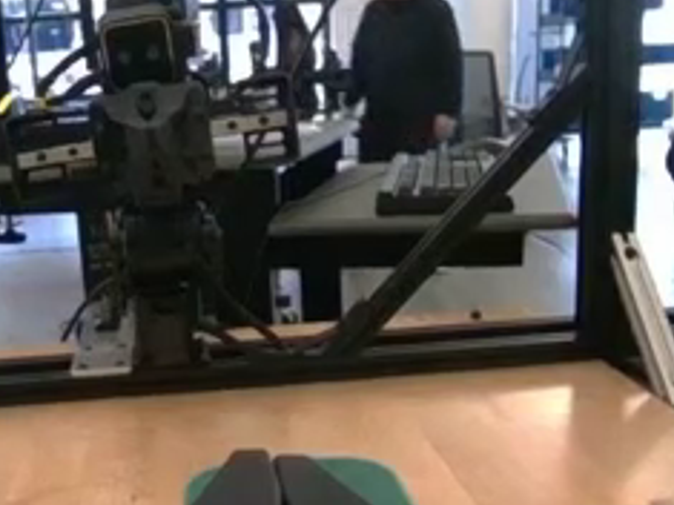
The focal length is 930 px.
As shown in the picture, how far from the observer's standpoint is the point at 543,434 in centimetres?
65.0

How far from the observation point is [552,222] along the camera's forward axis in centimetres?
108.2

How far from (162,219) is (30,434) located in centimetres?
19.6

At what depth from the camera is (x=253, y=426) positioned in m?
0.67

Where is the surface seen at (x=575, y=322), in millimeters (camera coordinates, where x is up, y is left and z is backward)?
(-63, -203, -846)

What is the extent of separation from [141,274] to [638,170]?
405 mm

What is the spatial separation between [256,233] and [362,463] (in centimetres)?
70.3

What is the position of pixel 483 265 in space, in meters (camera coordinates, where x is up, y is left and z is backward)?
(-0.017, -0.161, -1.095)

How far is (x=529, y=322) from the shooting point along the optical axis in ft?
2.81

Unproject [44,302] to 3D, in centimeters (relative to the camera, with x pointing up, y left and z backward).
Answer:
(-18.8, 111.3, -341.6)

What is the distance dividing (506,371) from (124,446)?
32.3 cm

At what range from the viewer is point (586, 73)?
2.504ft

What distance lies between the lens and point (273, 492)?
9.3 centimetres

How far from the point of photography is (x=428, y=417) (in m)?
0.68

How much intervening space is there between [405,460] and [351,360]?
17.7cm

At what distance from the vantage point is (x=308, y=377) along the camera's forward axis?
0.77 m

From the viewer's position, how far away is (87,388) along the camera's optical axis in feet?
2.41
